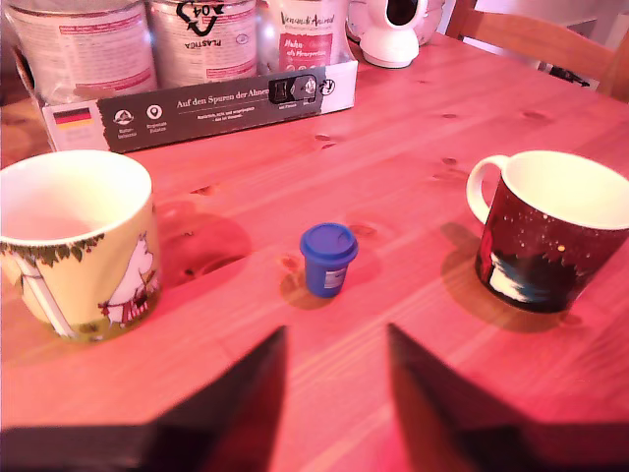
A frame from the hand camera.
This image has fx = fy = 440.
Does moving the dark mug seen at <552, 231> to the image centre require decreasing its x-coordinate?
=> yes
Which should a helper touch first if told to work through the objects from left to right in this photo, the yellow-green cartoon mug seen at <74, 240> or the dark blue capsule seen at <328, 257>?
=> the yellow-green cartoon mug
If the yellow-green cartoon mug seen at <74, 240> were in the middle of the frame, which direction, right or left, would the camera turn to put the dark mug seen at <552, 231> there instead?
=> right
